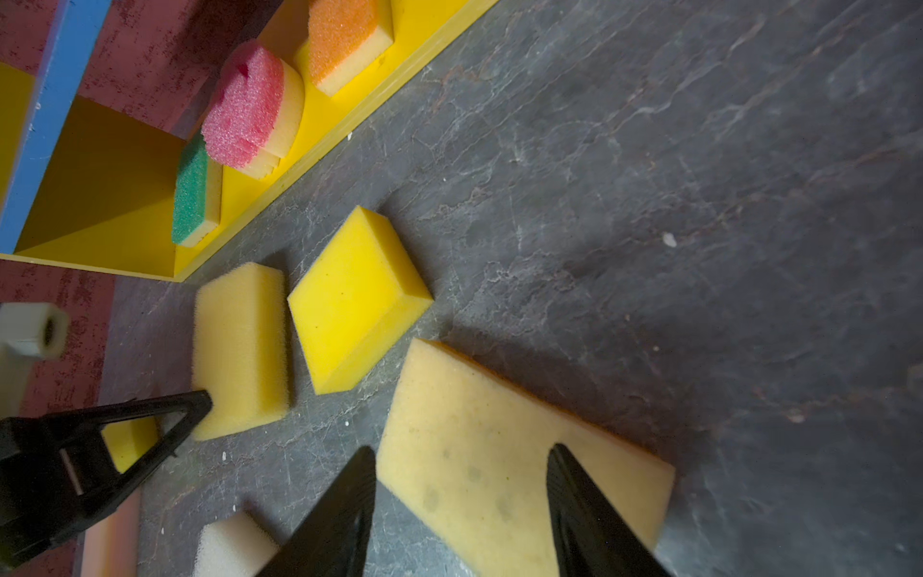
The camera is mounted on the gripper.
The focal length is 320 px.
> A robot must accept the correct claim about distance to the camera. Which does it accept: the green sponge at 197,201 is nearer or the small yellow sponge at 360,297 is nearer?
The small yellow sponge is nearer
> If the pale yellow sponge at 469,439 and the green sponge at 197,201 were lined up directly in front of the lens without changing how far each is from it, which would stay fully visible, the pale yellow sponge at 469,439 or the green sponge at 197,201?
The pale yellow sponge
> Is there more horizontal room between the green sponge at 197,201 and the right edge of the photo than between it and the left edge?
Yes
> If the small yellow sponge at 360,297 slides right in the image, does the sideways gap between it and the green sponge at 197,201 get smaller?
No
